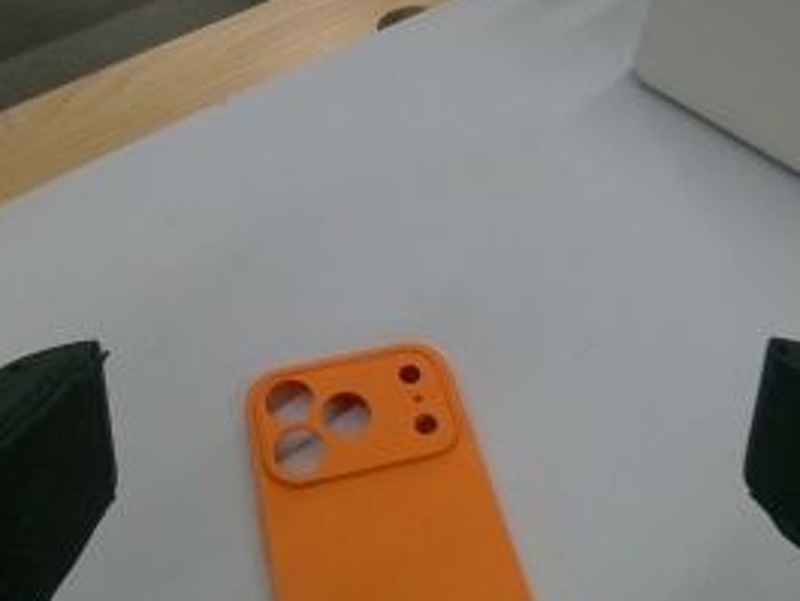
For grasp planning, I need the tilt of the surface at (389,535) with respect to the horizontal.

0 degrees

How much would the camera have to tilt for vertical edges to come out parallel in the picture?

54 degrees

